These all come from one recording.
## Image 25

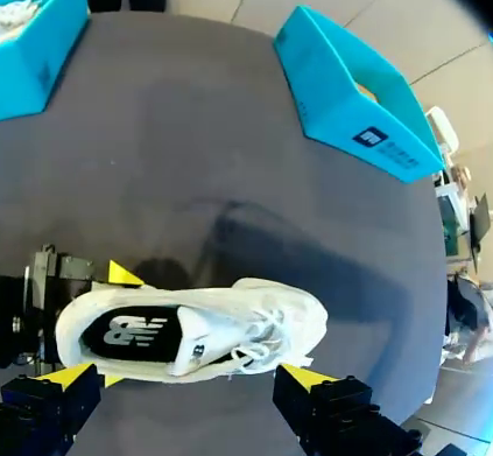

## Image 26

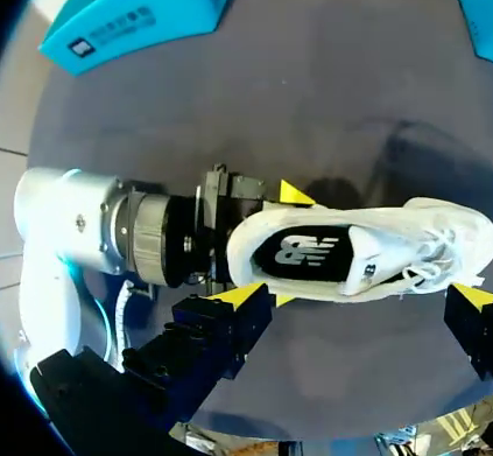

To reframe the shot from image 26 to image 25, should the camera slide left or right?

right

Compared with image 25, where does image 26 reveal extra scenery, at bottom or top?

bottom

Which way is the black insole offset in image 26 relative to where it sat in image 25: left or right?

right

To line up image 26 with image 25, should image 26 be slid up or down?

down

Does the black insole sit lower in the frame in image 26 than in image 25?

no

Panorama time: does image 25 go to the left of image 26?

no

